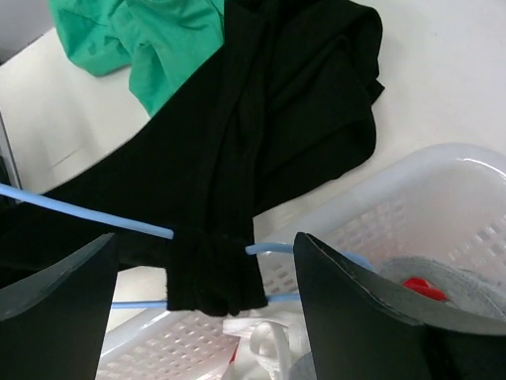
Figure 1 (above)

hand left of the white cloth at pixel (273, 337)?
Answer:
yes
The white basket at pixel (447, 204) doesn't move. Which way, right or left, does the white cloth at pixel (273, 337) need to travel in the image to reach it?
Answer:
right
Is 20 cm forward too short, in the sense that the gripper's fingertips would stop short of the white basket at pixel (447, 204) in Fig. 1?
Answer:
no
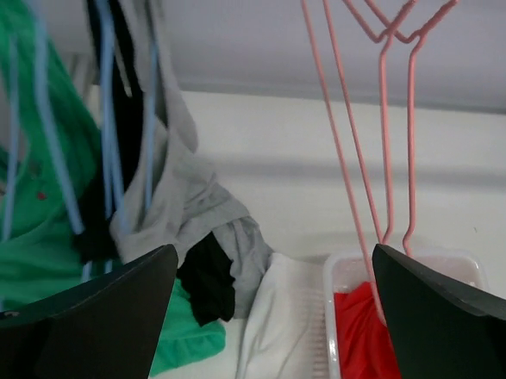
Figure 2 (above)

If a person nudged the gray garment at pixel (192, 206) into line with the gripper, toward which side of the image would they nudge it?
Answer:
right
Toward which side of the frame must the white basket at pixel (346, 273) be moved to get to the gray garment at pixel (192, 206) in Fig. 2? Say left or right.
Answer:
left
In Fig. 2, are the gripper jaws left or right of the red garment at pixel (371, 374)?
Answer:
left
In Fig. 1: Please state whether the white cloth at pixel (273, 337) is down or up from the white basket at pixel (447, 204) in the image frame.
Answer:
down
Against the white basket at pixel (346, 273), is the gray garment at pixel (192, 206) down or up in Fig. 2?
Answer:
up
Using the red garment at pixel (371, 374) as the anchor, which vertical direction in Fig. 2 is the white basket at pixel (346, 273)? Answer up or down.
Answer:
up
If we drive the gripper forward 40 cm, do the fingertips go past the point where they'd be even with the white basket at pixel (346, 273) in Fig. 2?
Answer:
yes
